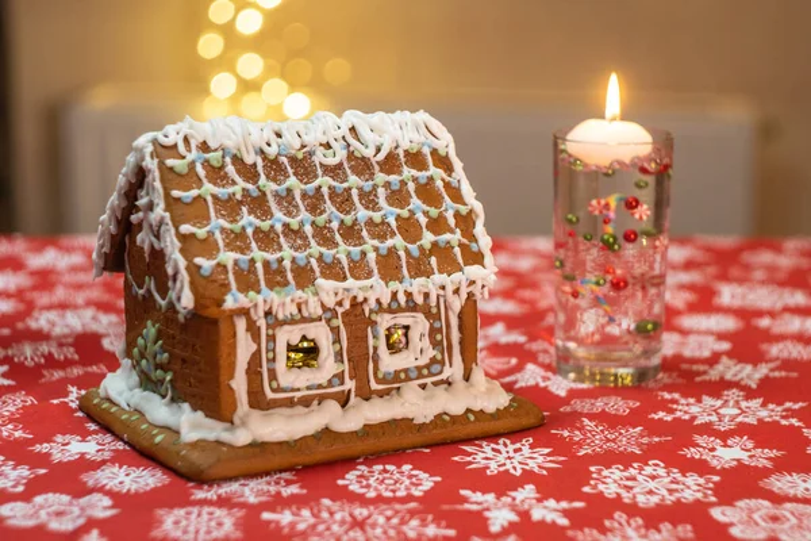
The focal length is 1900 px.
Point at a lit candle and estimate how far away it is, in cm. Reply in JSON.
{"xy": [608, 135], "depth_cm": 102.2}
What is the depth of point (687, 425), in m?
0.962
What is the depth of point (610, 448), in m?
0.922
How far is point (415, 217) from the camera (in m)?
0.944
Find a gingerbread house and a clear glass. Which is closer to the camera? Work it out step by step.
Gingerbread house: pixel (298, 281), depth ≈ 90.2 cm
Clear glass: pixel (610, 260), depth ≈ 103.0 cm
Compare the depths: 90.2 < 103.0
Answer: gingerbread house
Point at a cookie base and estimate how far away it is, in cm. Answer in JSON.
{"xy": [302, 449], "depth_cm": 89.4}
